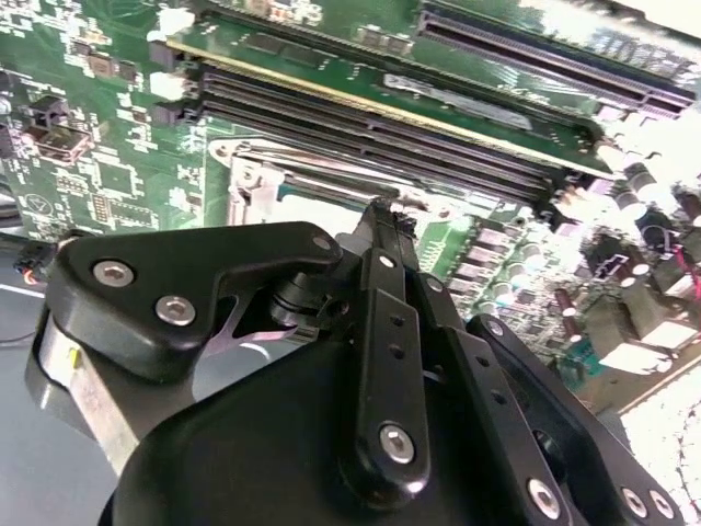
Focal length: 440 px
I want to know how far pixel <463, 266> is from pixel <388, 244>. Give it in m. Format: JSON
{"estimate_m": 0.068}
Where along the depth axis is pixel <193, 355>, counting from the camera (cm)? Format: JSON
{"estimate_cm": 7.1}
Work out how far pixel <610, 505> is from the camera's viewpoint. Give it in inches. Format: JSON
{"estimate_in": 2.9}
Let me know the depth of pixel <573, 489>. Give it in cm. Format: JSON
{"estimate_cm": 8.5}
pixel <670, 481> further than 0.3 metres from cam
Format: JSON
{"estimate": false}
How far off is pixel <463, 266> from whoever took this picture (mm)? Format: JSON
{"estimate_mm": 193}
